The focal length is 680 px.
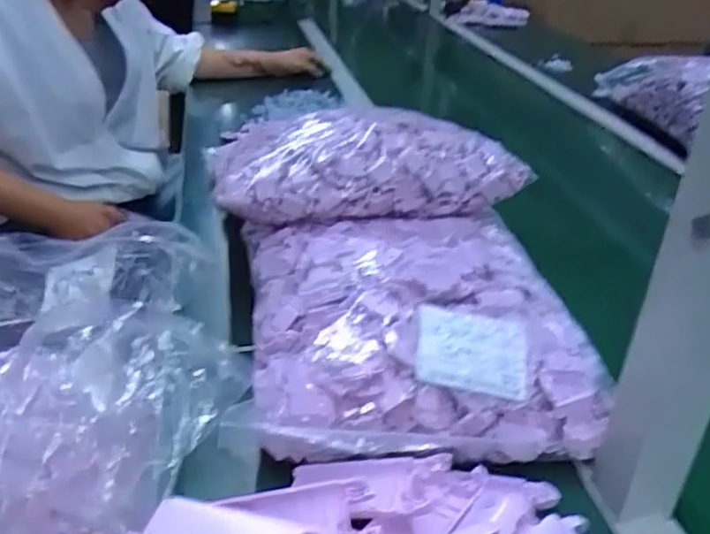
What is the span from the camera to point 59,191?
3.551ft

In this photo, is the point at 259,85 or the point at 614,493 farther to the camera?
the point at 259,85

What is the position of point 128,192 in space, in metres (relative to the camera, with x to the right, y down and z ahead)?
(-0.382, -0.126, 1.153)

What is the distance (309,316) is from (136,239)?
227mm

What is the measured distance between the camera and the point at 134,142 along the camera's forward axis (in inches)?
47.40

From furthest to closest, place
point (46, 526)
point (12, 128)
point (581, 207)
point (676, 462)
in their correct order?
point (581, 207) → point (12, 128) → point (46, 526) → point (676, 462)

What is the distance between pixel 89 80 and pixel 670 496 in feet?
3.094

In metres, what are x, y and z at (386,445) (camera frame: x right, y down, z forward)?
(0.021, 0.119, 0.456)

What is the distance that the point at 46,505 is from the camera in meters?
0.535

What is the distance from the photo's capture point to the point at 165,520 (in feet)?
1.291

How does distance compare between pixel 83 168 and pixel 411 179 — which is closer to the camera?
pixel 411 179

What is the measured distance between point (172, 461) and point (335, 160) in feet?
0.956

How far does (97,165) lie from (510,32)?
1.418 meters

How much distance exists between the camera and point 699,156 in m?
0.349

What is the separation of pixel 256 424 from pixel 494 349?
17.1 centimetres

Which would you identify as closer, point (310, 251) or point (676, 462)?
point (676, 462)

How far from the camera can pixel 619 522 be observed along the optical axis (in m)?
0.454

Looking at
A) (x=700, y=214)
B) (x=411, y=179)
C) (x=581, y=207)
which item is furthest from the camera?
(x=581, y=207)

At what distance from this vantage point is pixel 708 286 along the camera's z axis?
0.367 meters

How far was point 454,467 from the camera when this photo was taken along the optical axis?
471 millimetres

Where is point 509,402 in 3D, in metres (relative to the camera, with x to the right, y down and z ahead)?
(0.106, 0.093, 0.470)

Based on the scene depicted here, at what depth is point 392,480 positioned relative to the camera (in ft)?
1.426

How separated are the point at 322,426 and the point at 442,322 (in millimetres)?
112
